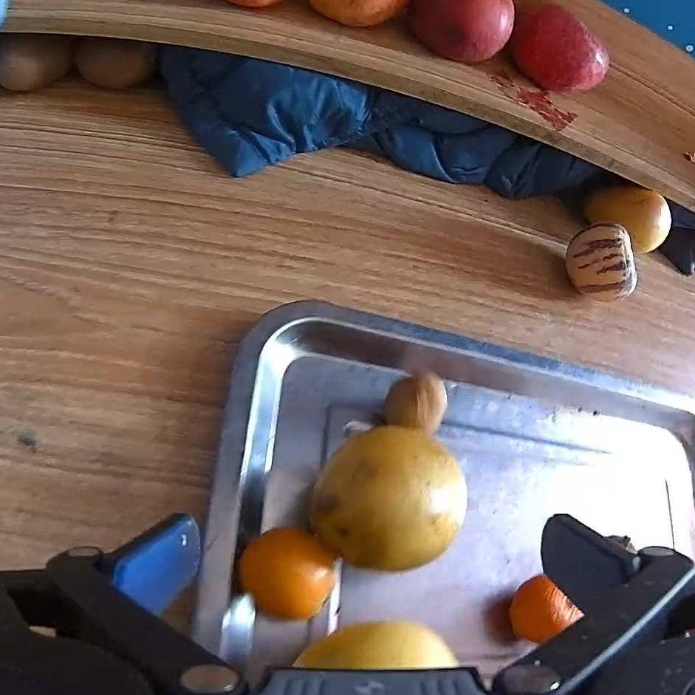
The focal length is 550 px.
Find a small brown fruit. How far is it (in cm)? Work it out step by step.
Pixel: (416, 399)
Edge pixels: (389, 392), (446, 407)
Size in pixels = sqrt((446 - 389)**2 + (407 - 392)**2) = 59 px
Physical size ~ 2.5 cm
Depth = focal length * physical size / size in pixels = 550 * 2.5 / 59 = 23.3 cm
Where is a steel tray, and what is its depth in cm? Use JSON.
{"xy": [543, 436], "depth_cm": 27.5}
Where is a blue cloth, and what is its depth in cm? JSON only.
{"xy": [252, 113], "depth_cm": 28.0}
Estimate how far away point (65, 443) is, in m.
0.197
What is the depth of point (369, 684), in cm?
6.0
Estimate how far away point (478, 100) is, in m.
0.291
